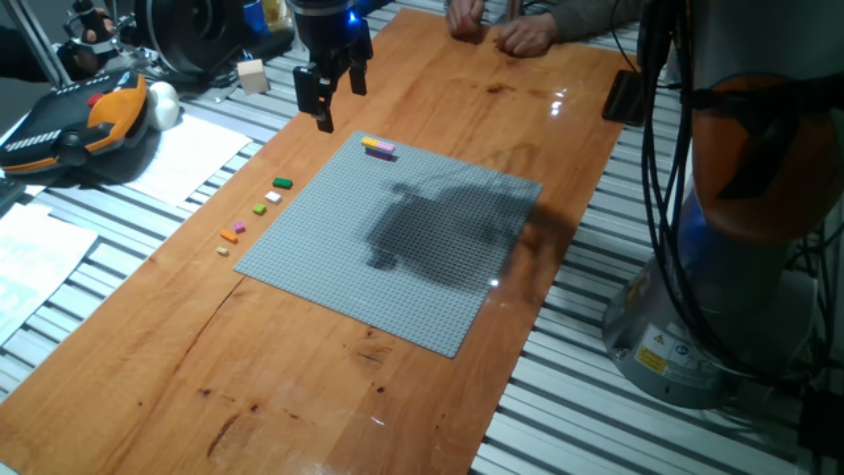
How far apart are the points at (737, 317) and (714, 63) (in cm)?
30.7
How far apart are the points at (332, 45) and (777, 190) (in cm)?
49.7
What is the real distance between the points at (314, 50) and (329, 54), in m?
0.020
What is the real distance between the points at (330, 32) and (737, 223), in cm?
48.2
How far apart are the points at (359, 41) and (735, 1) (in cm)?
49.0
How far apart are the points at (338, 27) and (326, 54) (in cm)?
4.4
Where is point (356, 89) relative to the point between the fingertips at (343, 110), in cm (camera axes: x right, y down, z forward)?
1.6, -3.4, 2.0
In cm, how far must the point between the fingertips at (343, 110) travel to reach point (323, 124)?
5.9
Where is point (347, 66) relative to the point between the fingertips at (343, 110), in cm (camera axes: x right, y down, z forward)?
1.1, -4.7, -4.8
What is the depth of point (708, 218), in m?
0.533
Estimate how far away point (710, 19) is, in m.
0.480
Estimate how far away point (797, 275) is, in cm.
66.7
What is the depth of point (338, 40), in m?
0.722
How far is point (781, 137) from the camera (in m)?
0.472
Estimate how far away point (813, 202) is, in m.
0.486
